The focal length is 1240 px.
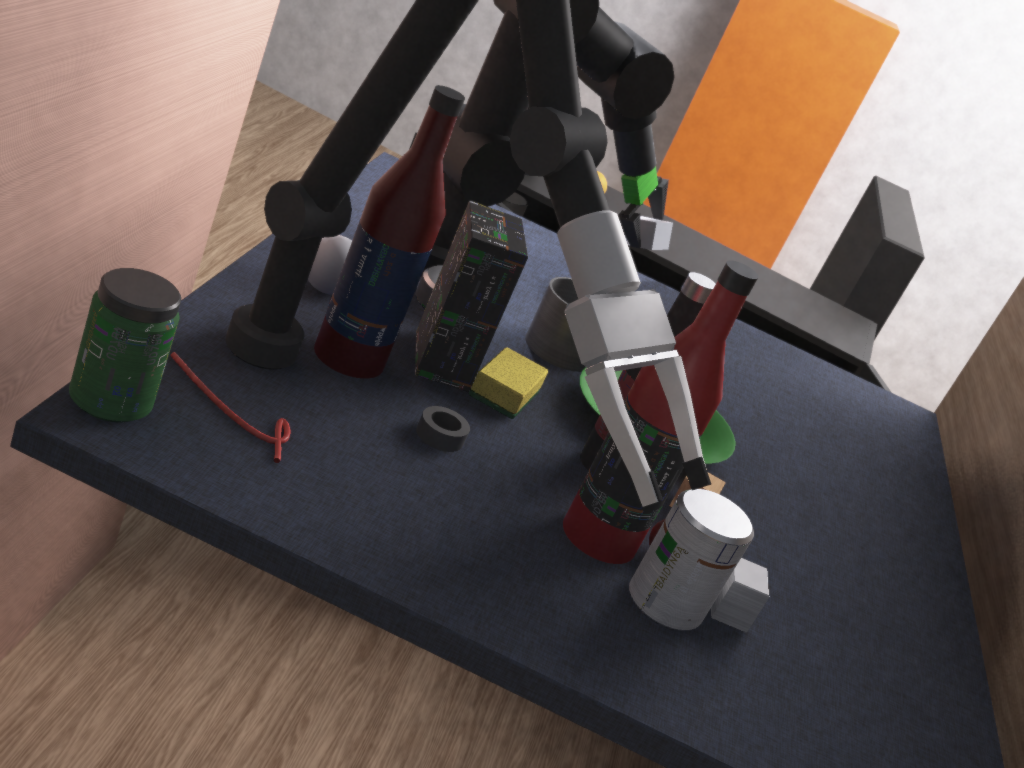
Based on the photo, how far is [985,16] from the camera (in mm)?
3788

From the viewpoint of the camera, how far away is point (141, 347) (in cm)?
101.1

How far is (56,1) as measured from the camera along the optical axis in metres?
1.214

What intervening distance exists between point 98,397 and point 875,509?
901mm

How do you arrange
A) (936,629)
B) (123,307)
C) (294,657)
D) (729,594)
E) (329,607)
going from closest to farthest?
(123,307) → (729,594) → (936,629) → (294,657) → (329,607)

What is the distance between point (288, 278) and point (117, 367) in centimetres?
21.4

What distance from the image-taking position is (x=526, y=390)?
4.316 feet

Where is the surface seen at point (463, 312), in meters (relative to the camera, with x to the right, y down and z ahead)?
(-0.050, -0.074, 1.281)

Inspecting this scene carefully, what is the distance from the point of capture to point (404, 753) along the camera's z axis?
6.974ft

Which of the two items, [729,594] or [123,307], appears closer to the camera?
[123,307]

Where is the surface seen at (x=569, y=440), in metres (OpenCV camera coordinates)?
(0.061, 0.060, 1.327)

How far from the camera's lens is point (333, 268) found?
1353 mm

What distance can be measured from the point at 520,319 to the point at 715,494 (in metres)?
0.488

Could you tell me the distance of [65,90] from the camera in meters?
1.314

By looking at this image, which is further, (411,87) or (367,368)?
(367,368)

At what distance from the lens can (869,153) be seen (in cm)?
403.6

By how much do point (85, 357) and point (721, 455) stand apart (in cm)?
69.6
